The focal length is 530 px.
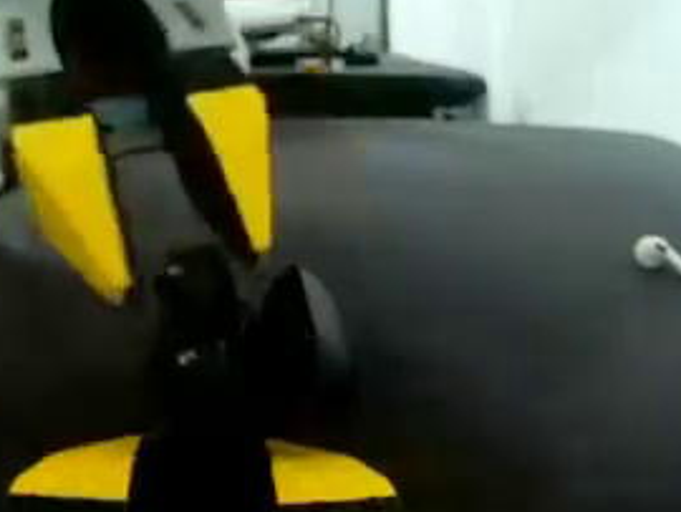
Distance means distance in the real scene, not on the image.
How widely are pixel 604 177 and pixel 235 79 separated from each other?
1.191 feet

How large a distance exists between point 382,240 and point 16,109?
190 mm

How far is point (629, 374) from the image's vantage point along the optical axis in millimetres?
164

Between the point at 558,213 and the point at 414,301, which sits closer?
the point at 414,301

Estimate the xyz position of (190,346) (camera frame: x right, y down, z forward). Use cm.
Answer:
(-3.0, 1.9, 10.4)

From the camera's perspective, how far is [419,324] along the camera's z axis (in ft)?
0.642

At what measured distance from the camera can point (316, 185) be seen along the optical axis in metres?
0.354

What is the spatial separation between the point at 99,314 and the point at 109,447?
0.105 m

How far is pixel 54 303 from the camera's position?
190mm

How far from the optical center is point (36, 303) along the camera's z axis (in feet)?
0.619

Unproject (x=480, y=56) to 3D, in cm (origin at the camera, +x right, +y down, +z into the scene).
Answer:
(37.4, -48.2, 125.1)

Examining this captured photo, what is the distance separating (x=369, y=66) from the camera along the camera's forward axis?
1356 millimetres

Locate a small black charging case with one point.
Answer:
(291, 346)

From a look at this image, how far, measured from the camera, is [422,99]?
1.258 m

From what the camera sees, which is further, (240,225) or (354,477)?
(240,225)

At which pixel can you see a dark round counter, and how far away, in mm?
(609, 422), 143 mm

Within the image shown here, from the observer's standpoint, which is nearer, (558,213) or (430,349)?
(430,349)

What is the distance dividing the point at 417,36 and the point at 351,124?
140.5 centimetres

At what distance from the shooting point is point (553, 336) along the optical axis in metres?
0.189
